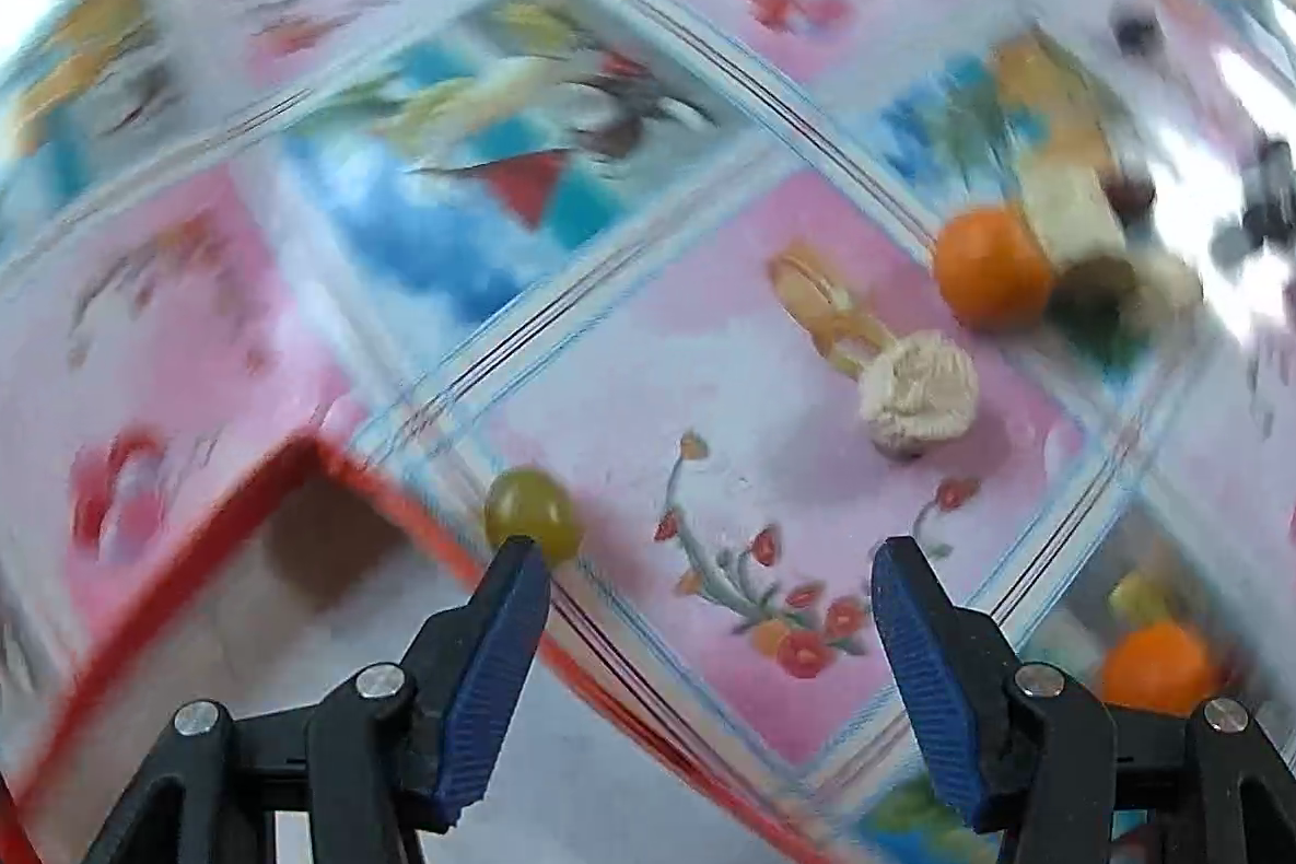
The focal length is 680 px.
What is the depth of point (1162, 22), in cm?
26.5
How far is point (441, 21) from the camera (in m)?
0.23
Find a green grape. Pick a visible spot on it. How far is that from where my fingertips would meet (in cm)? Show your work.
Where the fingertips would meet: pixel (709, 548), depth ≈ 13.1 cm
Green grape: pixel (526, 500), depth ≈ 15.1 cm
Forward = object depth − fingertip depth = 15.1 − 13.1 = 2.0 cm
Right of the fingertips ≈ -4.2 cm
Down from the fingertips ≈ -0.5 cm
Straight-line distance = √(forward² + right² + down²) = √(2.0² + (-4.2)² + (-0.5)²) = 4.7 cm
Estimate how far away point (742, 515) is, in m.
0.17
